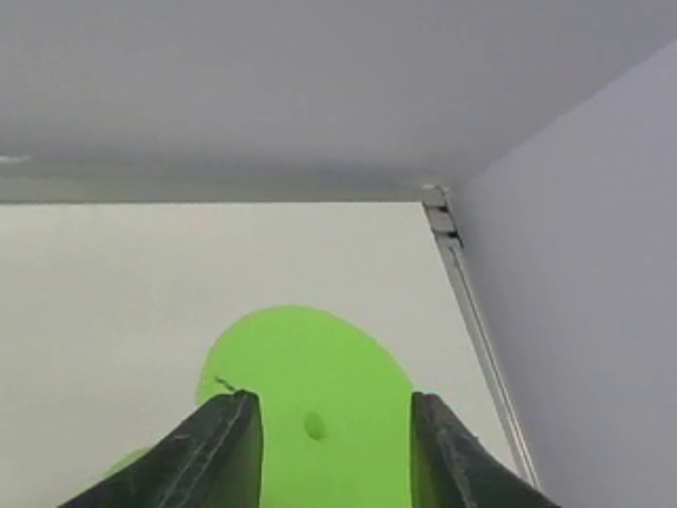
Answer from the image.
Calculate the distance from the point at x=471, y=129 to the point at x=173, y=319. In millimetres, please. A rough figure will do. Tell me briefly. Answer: 334 millimetres or so.
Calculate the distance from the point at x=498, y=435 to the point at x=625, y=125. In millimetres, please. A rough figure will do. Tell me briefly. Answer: 306 millimetres or so.
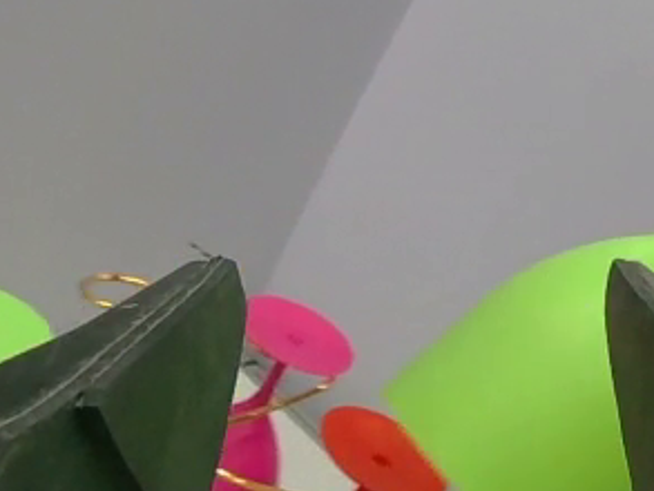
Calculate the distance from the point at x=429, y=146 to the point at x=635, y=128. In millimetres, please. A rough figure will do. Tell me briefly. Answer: 247 millimetres or so.
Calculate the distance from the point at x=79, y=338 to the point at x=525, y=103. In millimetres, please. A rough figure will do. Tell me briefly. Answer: 898 millimetres or so.
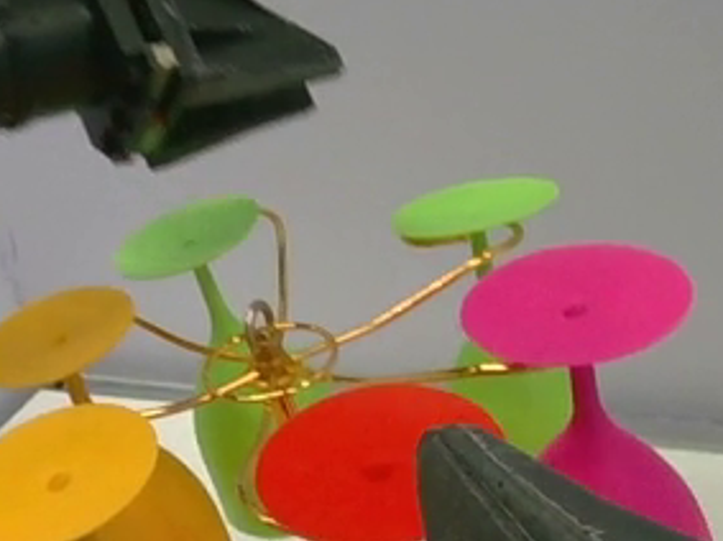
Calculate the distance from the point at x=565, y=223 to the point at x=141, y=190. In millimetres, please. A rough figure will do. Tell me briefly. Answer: 382 millimetres or so.
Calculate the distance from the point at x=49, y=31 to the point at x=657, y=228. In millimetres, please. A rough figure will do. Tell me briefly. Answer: 497 millimetres or so.
